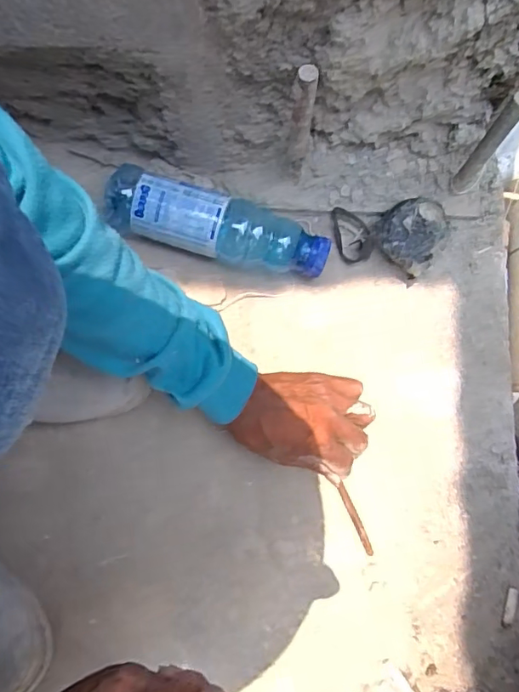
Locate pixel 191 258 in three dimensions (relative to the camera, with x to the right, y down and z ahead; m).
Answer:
(-0.069, -0.089, 0.528)

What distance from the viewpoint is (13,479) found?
19.25 inches

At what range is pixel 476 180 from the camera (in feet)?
1.696

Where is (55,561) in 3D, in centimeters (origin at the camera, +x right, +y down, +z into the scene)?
(-18.6, 19.7, 47.4)

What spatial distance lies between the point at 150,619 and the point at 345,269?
0.380 m

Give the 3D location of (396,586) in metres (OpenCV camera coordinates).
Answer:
(0.125, 0.220, 0.475)

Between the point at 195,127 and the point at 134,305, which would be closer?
the point at 134,305

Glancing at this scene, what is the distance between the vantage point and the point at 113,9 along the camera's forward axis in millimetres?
339

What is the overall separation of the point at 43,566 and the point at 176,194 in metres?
0.362

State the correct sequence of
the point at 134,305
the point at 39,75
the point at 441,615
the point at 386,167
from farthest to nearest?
the point at 386,167 > the point at 441,615 > the point at 39,75 > the point at 134,305

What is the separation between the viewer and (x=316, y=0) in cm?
34.5

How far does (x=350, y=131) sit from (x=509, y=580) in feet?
1.449

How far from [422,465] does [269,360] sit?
178 millimetres

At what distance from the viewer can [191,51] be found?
1.220 ft

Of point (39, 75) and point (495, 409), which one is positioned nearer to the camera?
point (39, 75)

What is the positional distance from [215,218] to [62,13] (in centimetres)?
19.5

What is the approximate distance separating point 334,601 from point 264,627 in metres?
0.068

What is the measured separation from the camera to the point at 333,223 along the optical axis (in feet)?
1.743

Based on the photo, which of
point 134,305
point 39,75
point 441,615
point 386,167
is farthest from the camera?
point 386,167

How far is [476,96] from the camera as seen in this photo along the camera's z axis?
46.0 centimetres

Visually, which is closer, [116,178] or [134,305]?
[134,305]

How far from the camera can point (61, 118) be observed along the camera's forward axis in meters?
0.497

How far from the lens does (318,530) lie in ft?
1.580
